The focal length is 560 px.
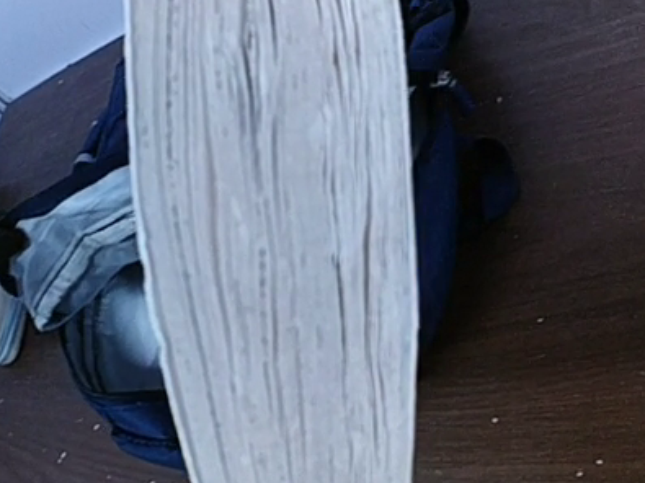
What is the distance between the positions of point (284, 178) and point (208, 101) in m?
0.01

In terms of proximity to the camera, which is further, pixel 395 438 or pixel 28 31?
pixel 28 31

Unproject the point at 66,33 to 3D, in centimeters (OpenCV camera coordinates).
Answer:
(-41.2, -33.1, 78.0)

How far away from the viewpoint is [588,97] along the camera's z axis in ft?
1.08

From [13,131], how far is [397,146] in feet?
3.06

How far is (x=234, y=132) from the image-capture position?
6.2cm

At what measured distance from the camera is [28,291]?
233 millimetres

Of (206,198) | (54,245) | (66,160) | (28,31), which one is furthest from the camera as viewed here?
(28,31)

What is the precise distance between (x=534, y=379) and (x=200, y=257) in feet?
0.86

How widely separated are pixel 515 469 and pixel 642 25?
30.6 cm

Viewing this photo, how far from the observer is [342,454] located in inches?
2.62

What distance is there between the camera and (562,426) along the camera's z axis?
10.22 inches

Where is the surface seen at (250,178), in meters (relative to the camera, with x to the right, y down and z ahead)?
(-0.008, -0.007, 0.063)

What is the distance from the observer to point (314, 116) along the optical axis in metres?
0.06

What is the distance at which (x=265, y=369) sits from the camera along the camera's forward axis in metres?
0.06

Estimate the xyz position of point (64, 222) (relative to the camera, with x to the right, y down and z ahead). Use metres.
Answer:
(-0.115, -0.007, 0.229)

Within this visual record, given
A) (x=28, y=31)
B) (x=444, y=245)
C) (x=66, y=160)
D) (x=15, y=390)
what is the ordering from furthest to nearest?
1. (x=28, y=31)
2. (x=66, y=160)
3. (x=15, y=390)
4. (x=444, y=245)

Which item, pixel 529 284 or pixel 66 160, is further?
pixel 66 160

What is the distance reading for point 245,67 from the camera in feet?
0.20

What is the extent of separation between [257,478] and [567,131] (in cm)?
32.8

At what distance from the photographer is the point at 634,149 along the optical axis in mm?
300

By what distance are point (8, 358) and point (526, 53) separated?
0.56 metres
